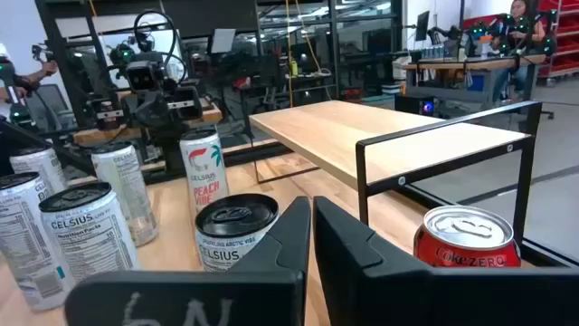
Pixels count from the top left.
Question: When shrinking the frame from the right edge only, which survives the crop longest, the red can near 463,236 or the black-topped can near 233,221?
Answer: the black-topped can

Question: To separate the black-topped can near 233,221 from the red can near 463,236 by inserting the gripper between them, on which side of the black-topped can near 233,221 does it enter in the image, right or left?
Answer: right

